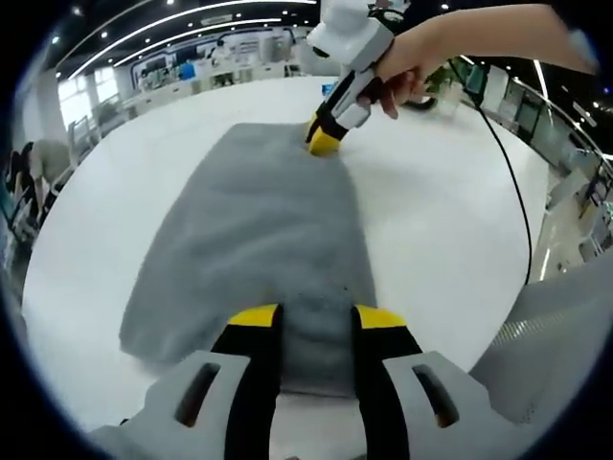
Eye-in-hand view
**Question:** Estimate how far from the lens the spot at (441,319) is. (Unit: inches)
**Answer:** The depth is 4.7 in.

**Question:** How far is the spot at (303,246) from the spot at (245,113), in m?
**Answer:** About 0.402 m.

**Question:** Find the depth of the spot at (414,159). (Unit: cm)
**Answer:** It's 27.8 cm away.

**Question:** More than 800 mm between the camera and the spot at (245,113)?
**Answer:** no

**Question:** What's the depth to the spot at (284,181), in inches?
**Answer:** It's roughly 8.0 in from the lens.

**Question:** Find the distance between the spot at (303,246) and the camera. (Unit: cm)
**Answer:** It's 15.4 cm away.

